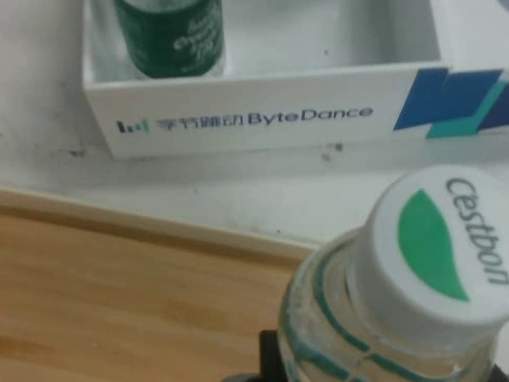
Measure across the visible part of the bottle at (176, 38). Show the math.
Actual span ≈ 5.5 cm
Edge pixels: (125, 38), (223, 38)
Span in pixels = 223 − 125 = 98 px
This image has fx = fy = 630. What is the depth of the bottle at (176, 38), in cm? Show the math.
Depth = focal length × actual span ÷ span in pixels = 630 × 5.5 ÷ 98 = 35.4 cm
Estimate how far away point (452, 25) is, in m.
0.339
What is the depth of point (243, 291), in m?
0.360
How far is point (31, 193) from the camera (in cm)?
36.7
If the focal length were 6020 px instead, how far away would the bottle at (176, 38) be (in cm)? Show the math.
Depth = focal length × actual span ÷ span in pixels = 6020 × 5.5 ÷ 98 = 337.9 cm
